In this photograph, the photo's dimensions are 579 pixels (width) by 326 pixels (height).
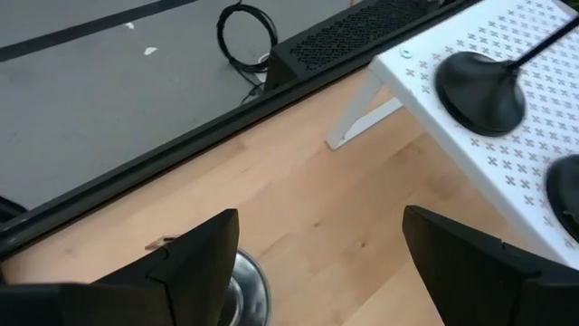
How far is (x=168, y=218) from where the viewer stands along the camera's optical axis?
0.269 metres

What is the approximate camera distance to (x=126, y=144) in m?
1.141

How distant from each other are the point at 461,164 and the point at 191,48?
4.716ft

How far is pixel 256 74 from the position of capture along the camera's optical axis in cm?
139.1

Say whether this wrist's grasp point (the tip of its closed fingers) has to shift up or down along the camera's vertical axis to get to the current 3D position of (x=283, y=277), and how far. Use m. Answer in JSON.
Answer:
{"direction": "down", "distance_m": 0.083}

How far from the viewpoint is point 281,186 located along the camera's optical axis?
0.303 metres

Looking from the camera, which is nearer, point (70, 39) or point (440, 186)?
point (440, 186)

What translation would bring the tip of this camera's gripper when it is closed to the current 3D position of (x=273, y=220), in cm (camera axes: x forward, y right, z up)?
(17.8, -2.8, -3.4)

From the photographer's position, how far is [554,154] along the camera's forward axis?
20.6 centimetres

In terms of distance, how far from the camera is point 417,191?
332 mm

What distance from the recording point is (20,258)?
235mm

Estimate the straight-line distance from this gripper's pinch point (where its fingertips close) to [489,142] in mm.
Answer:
158

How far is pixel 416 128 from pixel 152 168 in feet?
1.002

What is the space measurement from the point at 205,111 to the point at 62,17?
0.796 meters

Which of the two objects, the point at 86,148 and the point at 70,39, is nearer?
the point at 86,148

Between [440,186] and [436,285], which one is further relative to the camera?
[440,186]

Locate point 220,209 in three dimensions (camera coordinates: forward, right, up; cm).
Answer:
(28.1, -6.8, -4.1)

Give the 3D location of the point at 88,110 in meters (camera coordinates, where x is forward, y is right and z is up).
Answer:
(1.165, -0.816, 0.226)

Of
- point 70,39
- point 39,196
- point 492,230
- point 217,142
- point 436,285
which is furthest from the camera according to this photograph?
point 70,39

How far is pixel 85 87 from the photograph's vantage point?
1.201 meters

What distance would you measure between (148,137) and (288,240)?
1.072 m

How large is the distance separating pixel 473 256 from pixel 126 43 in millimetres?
1596

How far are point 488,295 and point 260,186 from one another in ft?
0.801

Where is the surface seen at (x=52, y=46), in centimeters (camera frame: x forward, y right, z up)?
(124.4, -102.8, 51.3)

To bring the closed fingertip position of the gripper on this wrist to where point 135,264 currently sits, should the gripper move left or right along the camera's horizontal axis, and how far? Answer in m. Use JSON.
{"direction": "left", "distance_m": 0.045}

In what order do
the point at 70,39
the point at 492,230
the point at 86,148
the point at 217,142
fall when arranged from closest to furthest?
1. the point at 217,142
2. the point at 492,230
3. the point at 86,148
4. the point at 70,39

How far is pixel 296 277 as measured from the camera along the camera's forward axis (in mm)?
272
